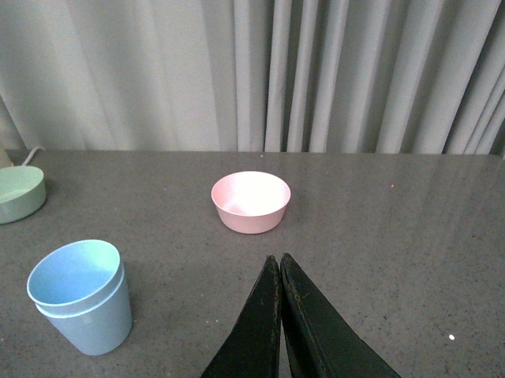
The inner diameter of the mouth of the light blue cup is 0.071 m.
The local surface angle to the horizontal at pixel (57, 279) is 75 deg.
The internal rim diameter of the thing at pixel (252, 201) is 0.113 m.
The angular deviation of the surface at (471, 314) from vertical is 90 deg.
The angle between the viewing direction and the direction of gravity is 58 deg.
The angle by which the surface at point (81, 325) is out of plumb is 6 deg.
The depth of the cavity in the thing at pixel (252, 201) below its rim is 0.044 m.
